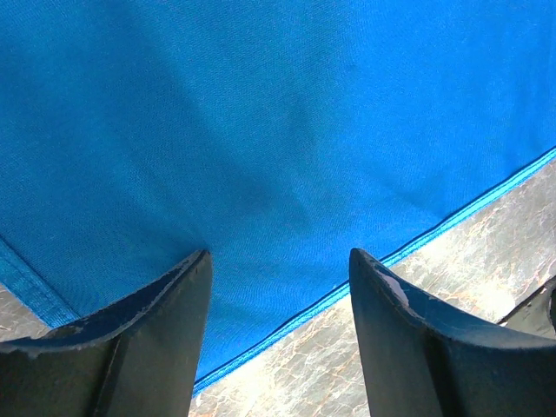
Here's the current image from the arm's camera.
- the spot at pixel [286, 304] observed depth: 184 mm.
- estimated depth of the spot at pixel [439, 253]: 221 mm.
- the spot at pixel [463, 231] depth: 223 mm.
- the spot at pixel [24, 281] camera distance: 125 mm.
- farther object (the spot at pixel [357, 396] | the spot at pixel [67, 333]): The spot at pixel [357, 396].
